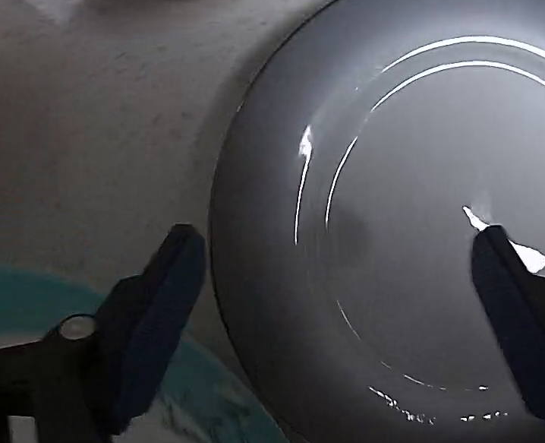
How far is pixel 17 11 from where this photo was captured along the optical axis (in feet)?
0.768

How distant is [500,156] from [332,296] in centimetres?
12.0

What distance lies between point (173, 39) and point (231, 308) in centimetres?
14.5

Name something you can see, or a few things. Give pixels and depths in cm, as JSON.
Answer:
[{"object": "glossy grey round plate", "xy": [450, 218], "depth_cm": 23.8}]

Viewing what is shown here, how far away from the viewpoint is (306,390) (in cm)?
22.3

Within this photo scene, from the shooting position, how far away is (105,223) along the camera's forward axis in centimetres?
23.9

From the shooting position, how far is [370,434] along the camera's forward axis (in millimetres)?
223

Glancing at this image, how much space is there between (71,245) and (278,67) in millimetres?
146

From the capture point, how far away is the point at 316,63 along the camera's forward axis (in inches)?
8.94

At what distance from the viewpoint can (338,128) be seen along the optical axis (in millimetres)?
233

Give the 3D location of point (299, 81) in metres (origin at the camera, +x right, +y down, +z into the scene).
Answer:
(0.013, -0.070, 0.228)

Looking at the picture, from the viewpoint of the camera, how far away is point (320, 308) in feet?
0.758

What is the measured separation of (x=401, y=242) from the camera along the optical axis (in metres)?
0.239

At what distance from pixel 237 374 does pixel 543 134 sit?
0.216 m

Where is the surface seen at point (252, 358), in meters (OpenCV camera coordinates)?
(-0.011, 0.067, 0.221)
